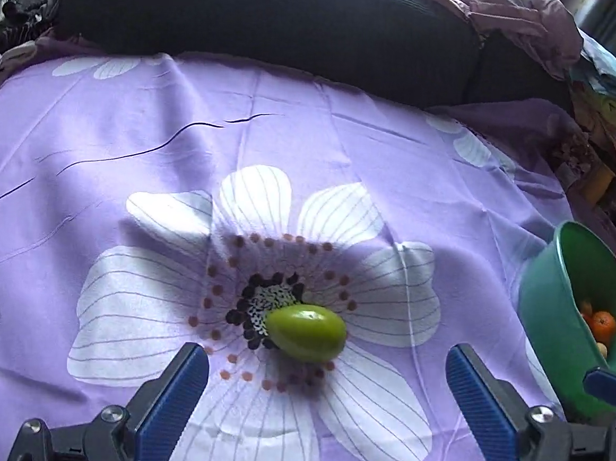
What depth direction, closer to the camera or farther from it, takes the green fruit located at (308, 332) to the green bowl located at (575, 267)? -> farther
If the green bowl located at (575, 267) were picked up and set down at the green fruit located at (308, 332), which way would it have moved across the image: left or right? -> left
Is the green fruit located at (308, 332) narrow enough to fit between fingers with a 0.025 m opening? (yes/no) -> no
